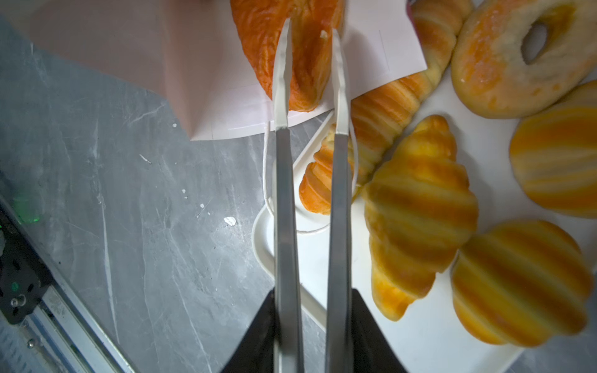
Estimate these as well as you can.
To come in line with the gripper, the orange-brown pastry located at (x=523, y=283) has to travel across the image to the left.
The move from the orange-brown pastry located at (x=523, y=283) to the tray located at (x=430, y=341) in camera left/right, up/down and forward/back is 1 inch left, 3 inches down and 2 inches forward.
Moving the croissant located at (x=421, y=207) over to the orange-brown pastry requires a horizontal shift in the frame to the right.
